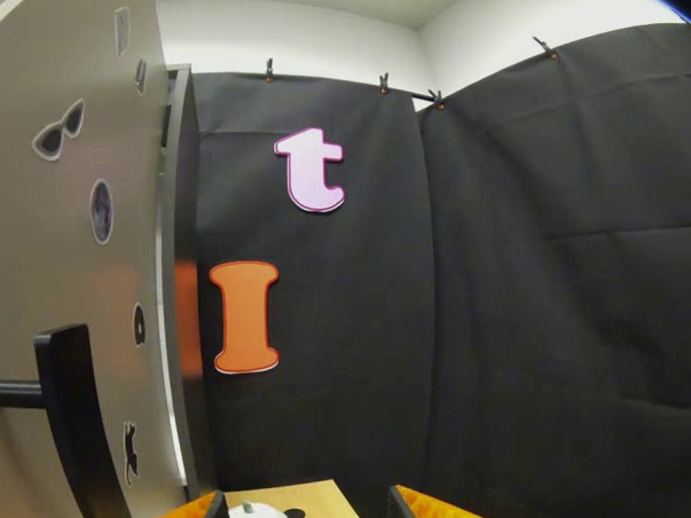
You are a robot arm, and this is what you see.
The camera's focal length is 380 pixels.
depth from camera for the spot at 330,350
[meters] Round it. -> ~0.78 m
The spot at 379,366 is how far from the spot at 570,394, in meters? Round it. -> ~0.44 m
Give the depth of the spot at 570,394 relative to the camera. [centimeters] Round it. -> ~57 cm
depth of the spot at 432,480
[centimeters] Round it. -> ~82 cm
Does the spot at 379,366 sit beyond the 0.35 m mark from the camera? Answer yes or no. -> yes
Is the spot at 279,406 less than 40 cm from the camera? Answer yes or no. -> no
